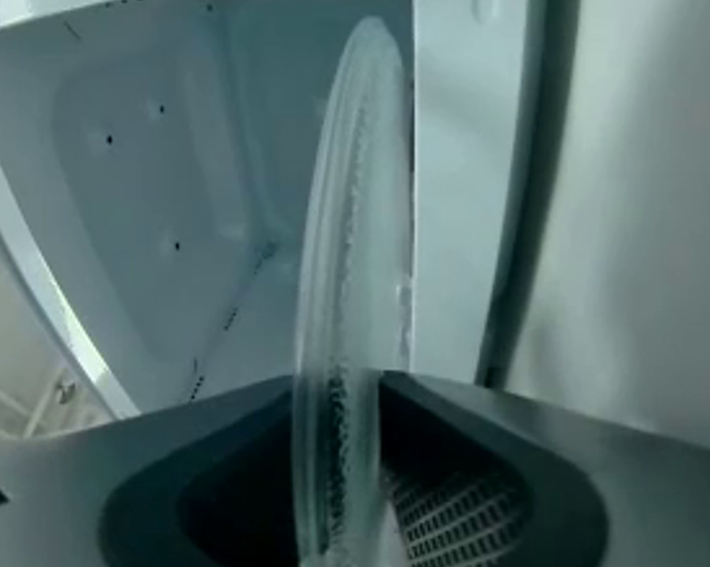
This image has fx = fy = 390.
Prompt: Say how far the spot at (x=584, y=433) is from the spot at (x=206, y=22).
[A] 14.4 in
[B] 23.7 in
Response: A

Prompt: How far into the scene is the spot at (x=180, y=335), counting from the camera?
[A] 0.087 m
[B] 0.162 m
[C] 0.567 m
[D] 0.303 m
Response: D

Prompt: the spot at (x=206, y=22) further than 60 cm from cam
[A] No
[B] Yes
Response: A

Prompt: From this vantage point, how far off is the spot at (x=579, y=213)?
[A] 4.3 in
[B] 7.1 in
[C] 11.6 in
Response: A

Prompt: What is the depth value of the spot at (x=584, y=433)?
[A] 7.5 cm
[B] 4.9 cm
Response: A

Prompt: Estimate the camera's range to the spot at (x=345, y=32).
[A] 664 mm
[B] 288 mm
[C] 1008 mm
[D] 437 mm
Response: B

